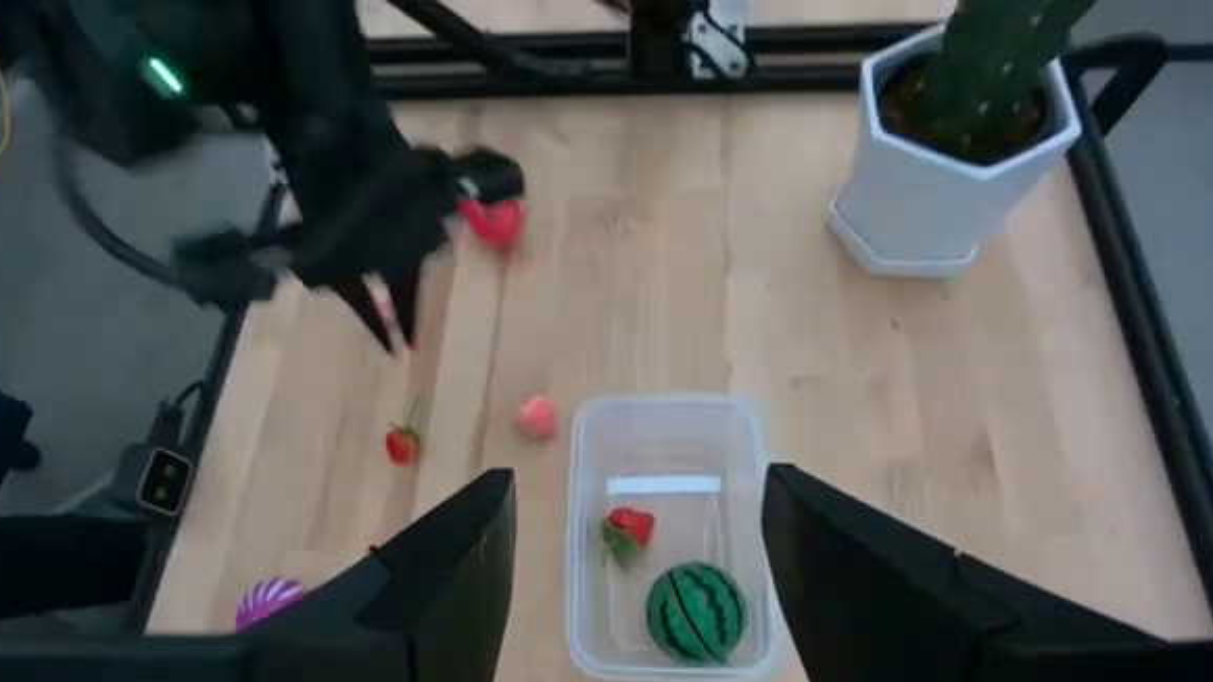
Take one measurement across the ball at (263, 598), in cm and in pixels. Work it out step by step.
Real size ≈ 4.1 cm
Opposite edges: (237, 613), (295, 582)
Apparent size = √((295 − 237)² + (613 − 582)²) = 66 px
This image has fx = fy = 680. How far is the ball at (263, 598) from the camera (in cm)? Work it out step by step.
Distance from the camera = focal length × real size ÷ apparent size = 680 × 4.1 ÷ 66 = 42.2 cm
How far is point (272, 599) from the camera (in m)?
0.440
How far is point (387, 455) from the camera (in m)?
0.526
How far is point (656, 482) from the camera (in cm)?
49.8
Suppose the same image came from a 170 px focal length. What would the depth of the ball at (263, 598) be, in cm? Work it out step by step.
Distance from the camera = focal length × real size ÷ apparent size = 170 × 4.1 ÷ 66 = 10.6 cm
